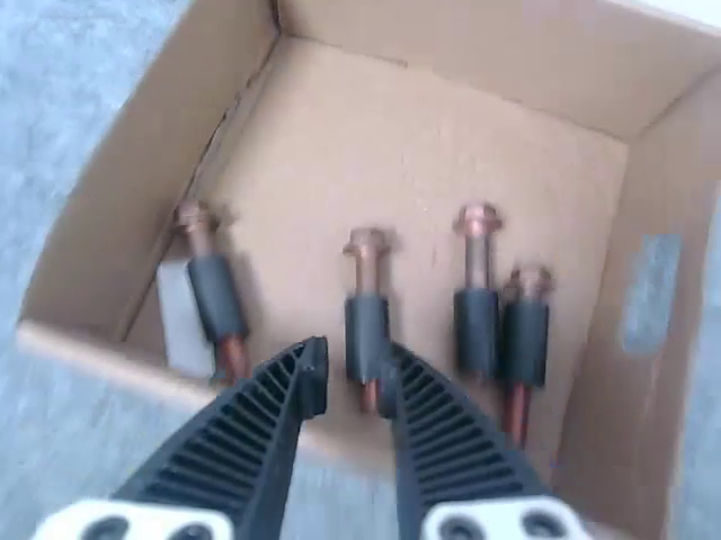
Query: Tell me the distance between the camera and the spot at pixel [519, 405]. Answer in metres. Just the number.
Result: 0.199
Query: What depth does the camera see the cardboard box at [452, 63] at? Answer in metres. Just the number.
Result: 0.242
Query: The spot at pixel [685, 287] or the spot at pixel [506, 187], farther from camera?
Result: spot at pixel [506, 187]
